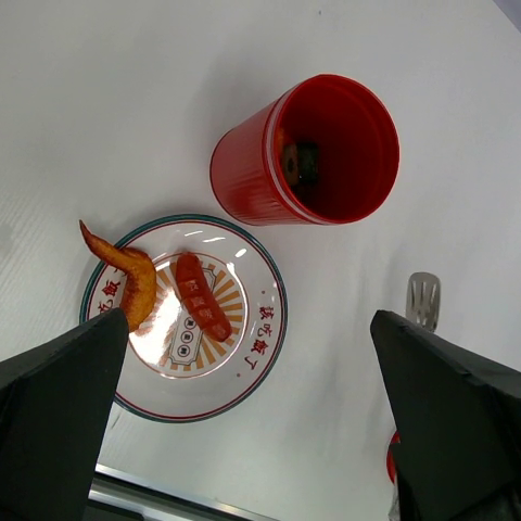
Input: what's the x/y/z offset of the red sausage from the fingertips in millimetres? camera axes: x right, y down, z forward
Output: -54, 15, 252
